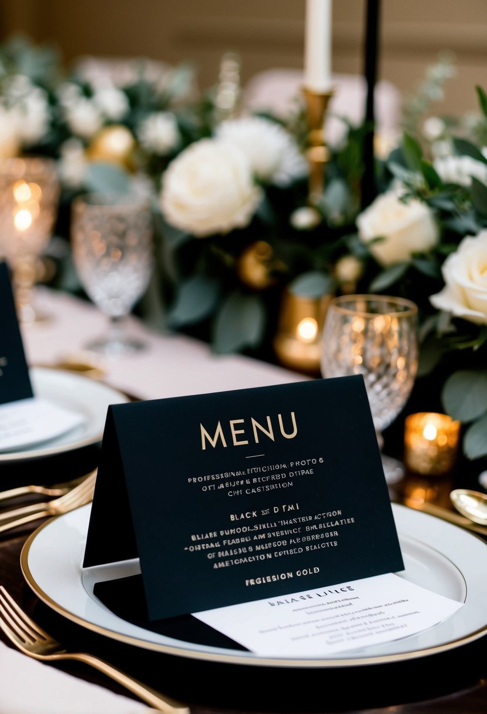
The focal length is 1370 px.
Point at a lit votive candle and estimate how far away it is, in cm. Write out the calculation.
Pixel: (430, 443)
Endpoints: (428, 474), (432, 412)
Size in pixels = √((432 - 428)² + (474 - 412)²) = 62 px
Real size ≈ 5.5 cm
Depth = focal length × real size / size in pixels = 1370 × 5.5 / 62 = 121.5 cm
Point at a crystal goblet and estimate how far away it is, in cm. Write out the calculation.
Pixel: (373, 354)
Endpoints: (360, 295), (400, 476)
Size in pixels = √((400 - 360)² + (476 - 295)²) = 185 px
Real size ≈ 15.9 cm
Depth = focal length × real size / size in pixels = 1370 × 15.9 / 185 = 117.7 cm
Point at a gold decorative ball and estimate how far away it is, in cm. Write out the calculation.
Pixel: (113, 146)
Endpoints: (89, 145), (134, 148)
Size in pixels = √((134 - 89)² + (148 - 145)²) = 45 px
Real size ≈ 6.0 cm
Depth = focal length × real size / size in pixels = 1370 × 6.0 / 45 = 182.7 cm
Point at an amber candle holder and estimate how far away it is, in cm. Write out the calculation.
Pixel: (317, 140)
Endpoints: (314, 204), (317, 91)
Size in pixels = √((317 - 314)² + (204 - 91)²) = 113 px
Real size ≈ 12.0 cm
Depth = focal length × real size / size in pixels = 1370 × 12.0 / 113 = 145.5 cm
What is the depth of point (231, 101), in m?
1.715
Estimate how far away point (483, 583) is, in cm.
94.1
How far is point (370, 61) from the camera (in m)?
1.333
